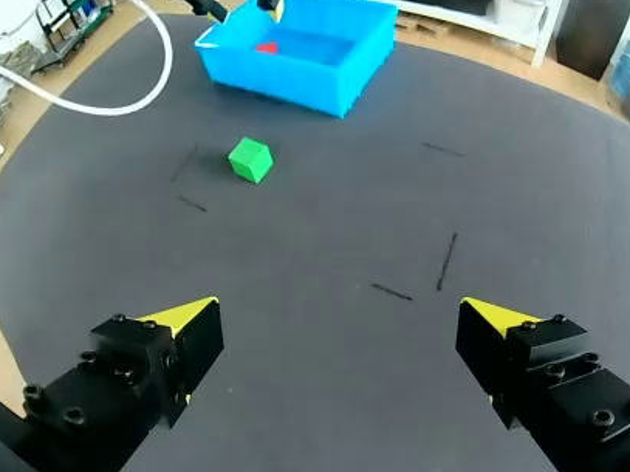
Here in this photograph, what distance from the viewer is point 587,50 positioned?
104.0 centimetres

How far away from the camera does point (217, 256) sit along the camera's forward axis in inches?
12.13

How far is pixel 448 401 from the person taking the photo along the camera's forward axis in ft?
0.728

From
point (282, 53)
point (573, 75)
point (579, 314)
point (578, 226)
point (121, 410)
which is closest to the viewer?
point (121, 410)

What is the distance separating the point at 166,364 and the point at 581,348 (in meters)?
0.107

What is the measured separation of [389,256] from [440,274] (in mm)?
48

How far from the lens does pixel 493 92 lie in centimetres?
34.5

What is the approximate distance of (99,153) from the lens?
40.5 cm

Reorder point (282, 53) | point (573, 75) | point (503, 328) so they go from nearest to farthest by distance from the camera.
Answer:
point (503, 328)
point (282, 53)
point (573, 75)

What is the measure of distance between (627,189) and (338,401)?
395 mm

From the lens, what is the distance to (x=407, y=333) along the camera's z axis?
25.2 centimetres

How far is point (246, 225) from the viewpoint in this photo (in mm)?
318

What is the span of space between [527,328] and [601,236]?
294mm

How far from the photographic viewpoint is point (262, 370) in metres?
0.257

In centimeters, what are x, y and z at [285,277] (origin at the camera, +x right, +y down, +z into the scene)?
(-2.6, 3.7, 28.9)

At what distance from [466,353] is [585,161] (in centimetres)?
34.5

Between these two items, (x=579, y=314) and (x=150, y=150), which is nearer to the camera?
(x=579, y=314)

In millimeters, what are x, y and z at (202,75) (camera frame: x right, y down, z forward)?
(-181, -240, 441)

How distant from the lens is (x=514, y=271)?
254 millimetres

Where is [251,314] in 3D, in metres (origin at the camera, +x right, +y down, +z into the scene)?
(-0.056, 0.070, 0.279)

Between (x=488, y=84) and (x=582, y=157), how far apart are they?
159 millimetres

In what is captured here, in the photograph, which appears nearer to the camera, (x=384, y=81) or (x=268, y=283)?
(x=268, y=283)

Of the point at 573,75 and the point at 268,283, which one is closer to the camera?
the point at 268,283
